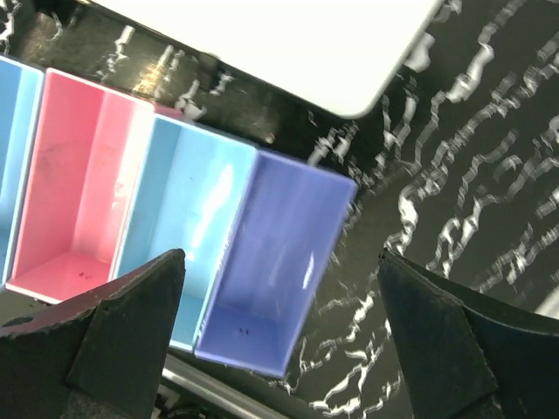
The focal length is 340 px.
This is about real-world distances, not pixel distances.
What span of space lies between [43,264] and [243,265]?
171 millimetres

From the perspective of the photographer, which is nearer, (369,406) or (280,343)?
(280,343)

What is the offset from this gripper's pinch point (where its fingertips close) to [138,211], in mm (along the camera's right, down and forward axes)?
(-108, -21, 110)

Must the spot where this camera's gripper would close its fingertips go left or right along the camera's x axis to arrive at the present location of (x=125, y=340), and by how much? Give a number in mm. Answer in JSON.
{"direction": "left", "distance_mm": 42}

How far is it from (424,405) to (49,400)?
9.9cm

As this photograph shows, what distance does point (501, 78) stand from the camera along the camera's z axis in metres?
0.293

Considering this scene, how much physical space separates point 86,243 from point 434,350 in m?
0.324

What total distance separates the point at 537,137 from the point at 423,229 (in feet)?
0.422

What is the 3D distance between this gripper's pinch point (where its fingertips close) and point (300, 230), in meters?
0.175

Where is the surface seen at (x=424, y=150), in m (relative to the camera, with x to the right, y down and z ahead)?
(0.127, -0.057, 0.308)

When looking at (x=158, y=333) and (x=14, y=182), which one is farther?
(x=14, y=182)

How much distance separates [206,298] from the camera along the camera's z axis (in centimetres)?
26.3

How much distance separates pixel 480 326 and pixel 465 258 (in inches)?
11.53

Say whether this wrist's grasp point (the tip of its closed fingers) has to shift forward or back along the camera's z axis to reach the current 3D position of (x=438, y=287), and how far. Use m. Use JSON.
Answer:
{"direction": "back", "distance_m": 0.051}

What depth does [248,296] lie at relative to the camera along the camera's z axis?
0.339 meters

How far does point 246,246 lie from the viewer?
12.84 inches

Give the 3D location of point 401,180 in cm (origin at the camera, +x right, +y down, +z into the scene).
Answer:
(10.9, -3.0, 31.4)

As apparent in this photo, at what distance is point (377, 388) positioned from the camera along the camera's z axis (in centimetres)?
36.7

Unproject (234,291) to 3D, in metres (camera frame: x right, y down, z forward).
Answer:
(-0.048, 0.077, 0.337)

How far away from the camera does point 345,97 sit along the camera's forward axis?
26.8 centimetres

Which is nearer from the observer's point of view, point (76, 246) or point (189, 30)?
point (189, 30)

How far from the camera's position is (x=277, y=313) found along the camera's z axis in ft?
1.127

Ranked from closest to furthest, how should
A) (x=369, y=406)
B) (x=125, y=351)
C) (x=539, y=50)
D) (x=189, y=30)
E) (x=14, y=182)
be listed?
(x=125, y=351) < (x=189, y=30) < (x=539, y=50) < (x=14, y=182) < (x=369, y=406)

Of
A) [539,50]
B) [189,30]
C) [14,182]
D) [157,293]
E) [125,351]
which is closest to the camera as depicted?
[125,351]

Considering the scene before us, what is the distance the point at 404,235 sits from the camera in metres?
0.326

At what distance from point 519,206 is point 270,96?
254mm

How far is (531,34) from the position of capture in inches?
11.21
